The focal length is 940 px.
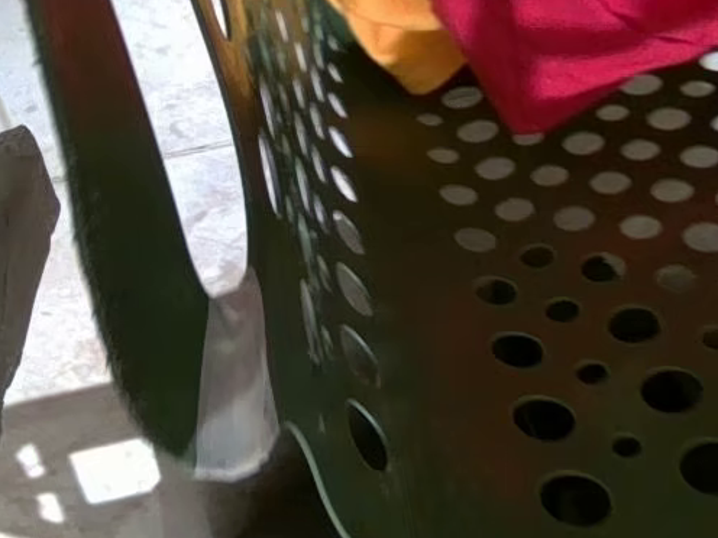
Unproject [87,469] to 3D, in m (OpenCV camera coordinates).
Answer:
(-0.188, 0.138, 0.641)

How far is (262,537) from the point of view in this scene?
0.624 m

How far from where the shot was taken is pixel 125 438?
63.2 centimetres

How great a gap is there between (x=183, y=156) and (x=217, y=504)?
270 millimetres

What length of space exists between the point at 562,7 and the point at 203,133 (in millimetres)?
295

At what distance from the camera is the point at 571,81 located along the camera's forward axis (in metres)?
0.295

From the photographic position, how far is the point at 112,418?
62.2 centimetres

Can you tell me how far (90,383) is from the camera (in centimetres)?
60.8

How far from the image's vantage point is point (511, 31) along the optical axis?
0.915 ft

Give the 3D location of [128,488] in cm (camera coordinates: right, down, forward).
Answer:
(-16.4, 15.3, 65.5)

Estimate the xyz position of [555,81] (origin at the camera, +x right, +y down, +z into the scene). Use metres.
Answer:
(0.060, -0.059, 0.295)

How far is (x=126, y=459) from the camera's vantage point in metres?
0.643

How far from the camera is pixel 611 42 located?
28.6 cm

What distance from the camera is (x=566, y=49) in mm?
285
